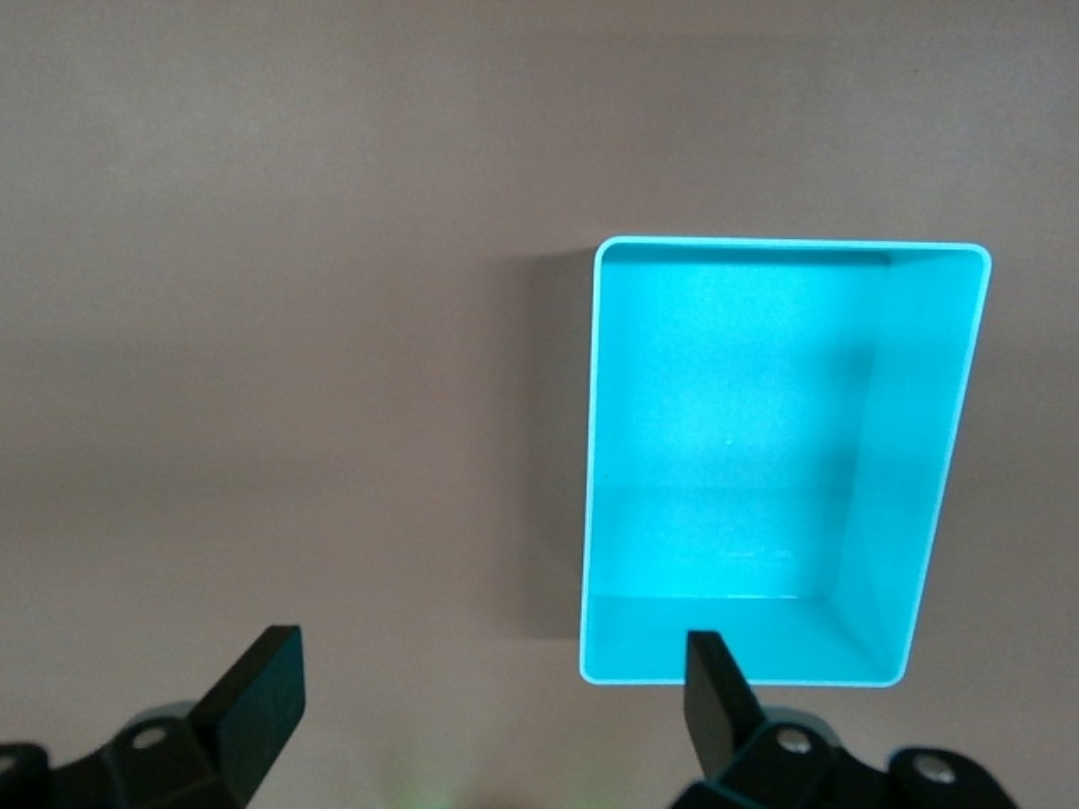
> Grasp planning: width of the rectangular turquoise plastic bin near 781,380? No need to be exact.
25 cm
